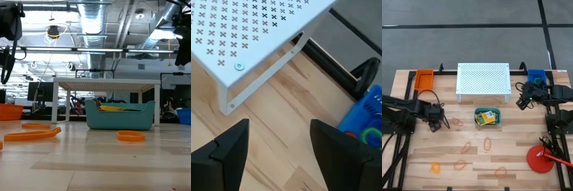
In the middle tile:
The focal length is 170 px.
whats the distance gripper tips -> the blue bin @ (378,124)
around 308 millimeters
